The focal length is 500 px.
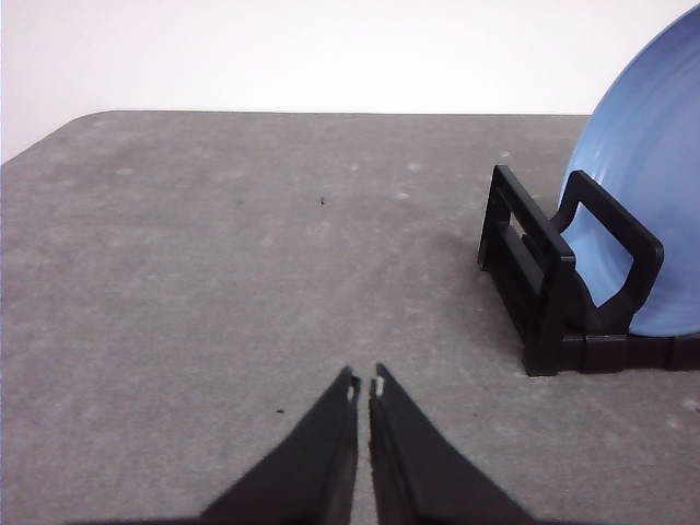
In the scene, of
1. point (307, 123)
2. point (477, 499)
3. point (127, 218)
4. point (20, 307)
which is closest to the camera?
point (477, 499)

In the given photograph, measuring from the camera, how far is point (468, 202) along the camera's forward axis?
0.468 meters

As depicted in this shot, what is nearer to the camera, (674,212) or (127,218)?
(674,212)

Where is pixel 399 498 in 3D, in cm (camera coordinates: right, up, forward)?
(0.5, -3.5, 7.4)

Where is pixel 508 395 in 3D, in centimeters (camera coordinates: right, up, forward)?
(7.8, -7.3, 26.9)

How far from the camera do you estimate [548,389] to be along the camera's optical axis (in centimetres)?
27.4

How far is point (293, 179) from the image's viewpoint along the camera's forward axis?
1.677 feet

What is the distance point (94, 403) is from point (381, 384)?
0.212 m

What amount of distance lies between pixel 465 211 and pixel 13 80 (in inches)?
25.89

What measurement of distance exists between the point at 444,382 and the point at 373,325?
0.062 meters

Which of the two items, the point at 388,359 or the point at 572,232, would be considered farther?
the point at 572,232

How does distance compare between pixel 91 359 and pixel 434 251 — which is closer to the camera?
pixel 91 359

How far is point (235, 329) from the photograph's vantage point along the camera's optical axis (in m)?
0.314

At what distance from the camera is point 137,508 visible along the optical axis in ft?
0.705

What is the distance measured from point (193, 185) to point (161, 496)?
0.340m

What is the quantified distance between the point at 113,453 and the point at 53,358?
89mm

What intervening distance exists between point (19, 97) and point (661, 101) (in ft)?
2.581

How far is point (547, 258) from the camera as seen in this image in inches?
10.05

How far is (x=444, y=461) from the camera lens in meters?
0.081

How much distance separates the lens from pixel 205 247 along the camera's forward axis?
39.7cm

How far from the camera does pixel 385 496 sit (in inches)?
3.51

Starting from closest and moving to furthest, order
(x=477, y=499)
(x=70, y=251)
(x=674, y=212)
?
(x=477, y=499) → (x=674, y=212) → (x=70, y=251)

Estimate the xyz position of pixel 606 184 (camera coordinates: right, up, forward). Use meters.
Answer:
(0.173, 0.055, 0.356)
